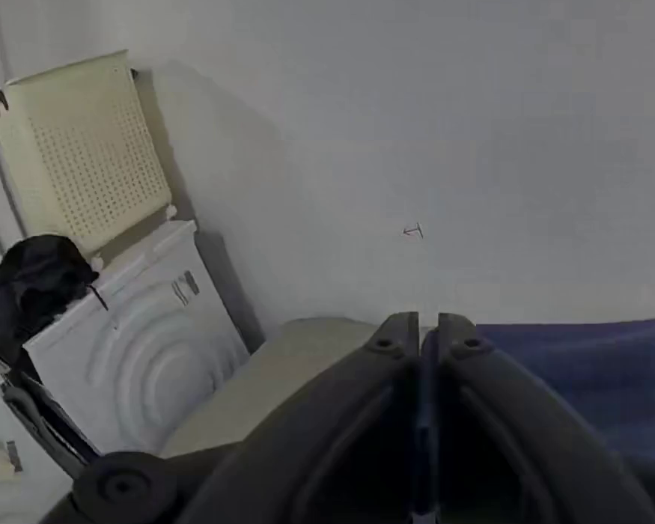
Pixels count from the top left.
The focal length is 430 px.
Operator: The cream pegboard panel is how far from the camera in centimetres? No need to be exact.
Robot: 93 cm
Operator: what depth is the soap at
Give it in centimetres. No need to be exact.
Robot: I can't see the soap here.
